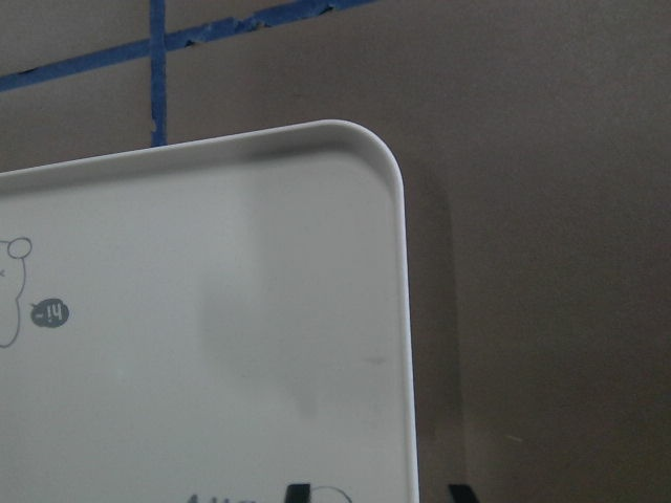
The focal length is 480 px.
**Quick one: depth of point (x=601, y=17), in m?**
It's about 0.192 m away.

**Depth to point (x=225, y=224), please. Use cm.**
Roughly 23.9 cm from the viewpoint.

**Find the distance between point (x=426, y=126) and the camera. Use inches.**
Roughly 8.3 in.

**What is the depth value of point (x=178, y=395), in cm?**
24.0 cm from the camera.

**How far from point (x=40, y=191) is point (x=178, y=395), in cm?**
Estimated: 14.7 cm.

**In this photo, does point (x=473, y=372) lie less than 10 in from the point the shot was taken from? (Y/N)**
Y

